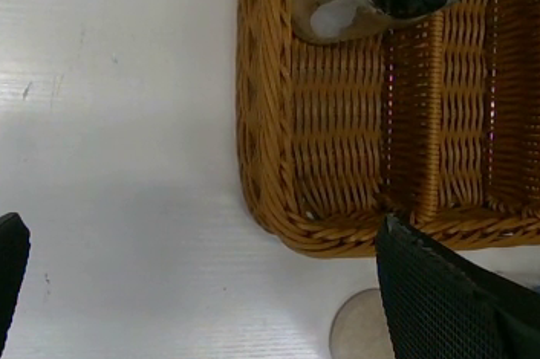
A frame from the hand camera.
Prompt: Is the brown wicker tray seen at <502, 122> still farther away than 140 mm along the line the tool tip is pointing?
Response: yes

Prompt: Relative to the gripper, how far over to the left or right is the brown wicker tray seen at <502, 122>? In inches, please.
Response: 7.5 in right

